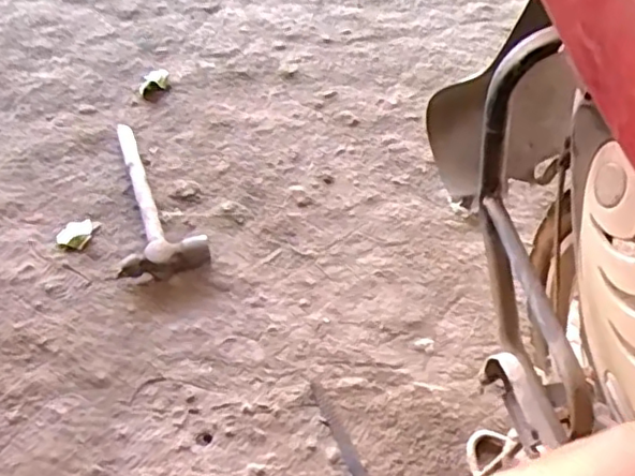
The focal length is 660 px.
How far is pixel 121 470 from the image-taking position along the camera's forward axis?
79.8 cm

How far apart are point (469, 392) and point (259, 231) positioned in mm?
378

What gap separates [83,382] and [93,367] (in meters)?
0.024

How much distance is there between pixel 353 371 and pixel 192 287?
0.840ft

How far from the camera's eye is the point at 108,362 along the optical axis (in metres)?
0.881

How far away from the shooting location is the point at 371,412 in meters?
0.836

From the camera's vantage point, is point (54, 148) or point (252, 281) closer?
point (252, 281)

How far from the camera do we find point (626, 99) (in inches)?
10.99

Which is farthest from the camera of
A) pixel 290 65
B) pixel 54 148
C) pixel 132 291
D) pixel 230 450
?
pixel 290 65

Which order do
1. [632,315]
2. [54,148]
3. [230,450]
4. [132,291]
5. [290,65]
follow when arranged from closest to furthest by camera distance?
1. [632,315]
2. [230,450]
3. [132,291]
4. [54,148]
5. [290,65]

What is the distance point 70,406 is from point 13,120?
0.512m

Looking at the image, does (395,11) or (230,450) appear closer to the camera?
(230,450)

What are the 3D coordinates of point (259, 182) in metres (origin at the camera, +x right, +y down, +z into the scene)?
(-0.091, -0.086, 1.029)

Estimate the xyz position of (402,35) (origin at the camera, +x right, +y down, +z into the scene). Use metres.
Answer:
(0.158, -0.374, 1.220)

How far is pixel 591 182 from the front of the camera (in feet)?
1.432

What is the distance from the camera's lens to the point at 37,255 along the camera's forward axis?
968 mm

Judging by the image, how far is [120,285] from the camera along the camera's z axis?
36.88 inches

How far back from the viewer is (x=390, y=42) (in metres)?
1.210

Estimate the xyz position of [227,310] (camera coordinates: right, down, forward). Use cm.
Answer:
(-12.4, 10.0, 91.5)

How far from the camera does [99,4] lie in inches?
48.09

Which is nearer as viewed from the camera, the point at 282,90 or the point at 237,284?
the point at 237,284

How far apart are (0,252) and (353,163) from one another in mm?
549

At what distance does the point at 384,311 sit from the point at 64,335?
0.437 metres
